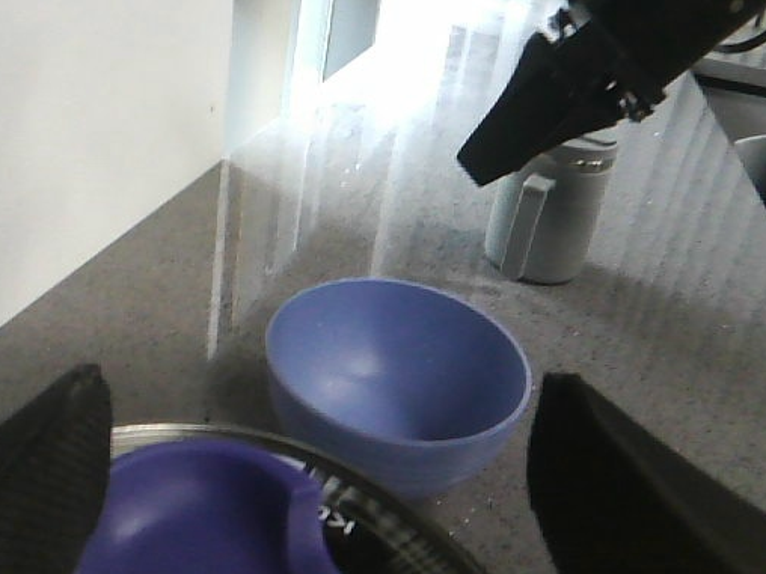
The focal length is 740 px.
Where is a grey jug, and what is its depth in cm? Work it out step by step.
Location: (551, 210)
Edge pixels: (501, 189), (596, 218)
Apparent size = sqrt((596 - 501)^2 + (218 - 189)^2) = 99 px
Actual size: about 8.1 cm
Depth = focal length * actual size / apparent size = 740 * 8.1 / 99 = 60.5 cm
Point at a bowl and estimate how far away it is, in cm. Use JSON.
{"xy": [395, 368], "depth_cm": 46.8}
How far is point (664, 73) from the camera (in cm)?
34.0
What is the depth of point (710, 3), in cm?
32.6
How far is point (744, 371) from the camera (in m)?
0.555
